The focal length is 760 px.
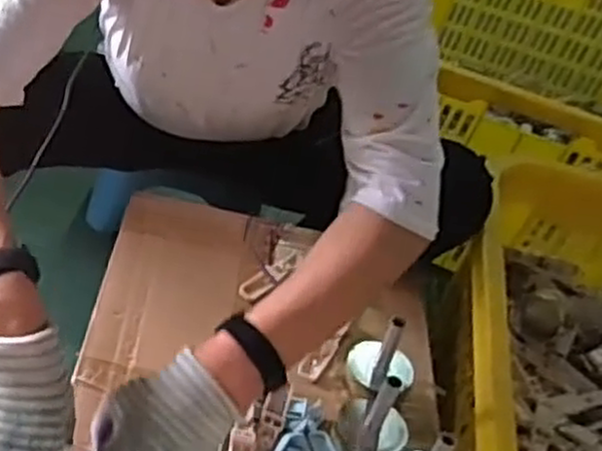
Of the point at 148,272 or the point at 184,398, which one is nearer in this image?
the point at 184,398

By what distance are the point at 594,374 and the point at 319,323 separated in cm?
54.5

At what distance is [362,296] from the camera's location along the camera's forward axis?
2.231ft

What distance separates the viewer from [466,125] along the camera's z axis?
131.5 centimetres

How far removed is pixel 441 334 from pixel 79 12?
0.611 metres

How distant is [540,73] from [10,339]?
1762 mm

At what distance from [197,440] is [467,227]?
48.4 centimetres

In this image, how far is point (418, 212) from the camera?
2.304ft

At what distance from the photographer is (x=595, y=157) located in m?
1.316

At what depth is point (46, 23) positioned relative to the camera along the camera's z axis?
2.167 feet

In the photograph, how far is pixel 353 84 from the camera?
2.494ft

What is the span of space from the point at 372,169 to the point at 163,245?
0.258m

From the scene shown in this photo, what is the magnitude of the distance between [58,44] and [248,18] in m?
0.194

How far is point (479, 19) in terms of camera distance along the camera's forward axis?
2.016 m

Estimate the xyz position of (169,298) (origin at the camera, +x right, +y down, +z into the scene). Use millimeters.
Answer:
(-140, 78, 803)

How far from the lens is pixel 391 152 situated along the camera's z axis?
2.280ft

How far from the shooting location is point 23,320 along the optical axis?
51.3 cm

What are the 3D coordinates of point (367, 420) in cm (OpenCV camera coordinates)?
(5.1, 17.2, 71.4)

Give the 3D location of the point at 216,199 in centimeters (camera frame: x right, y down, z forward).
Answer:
(-14.9, -4.4, 132.0)
